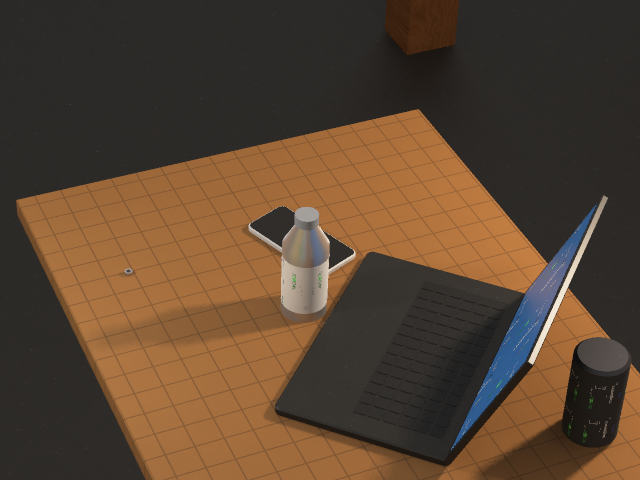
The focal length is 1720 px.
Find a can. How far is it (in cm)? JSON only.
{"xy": [596, 392], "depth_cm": 196.2}
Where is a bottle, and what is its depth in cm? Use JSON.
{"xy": [305, 268], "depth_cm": 212.2}
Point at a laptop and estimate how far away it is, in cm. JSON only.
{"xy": [426, 351], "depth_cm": 212.4}
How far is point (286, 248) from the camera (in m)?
2.122
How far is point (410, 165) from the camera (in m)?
2.448
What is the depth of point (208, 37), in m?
4.467
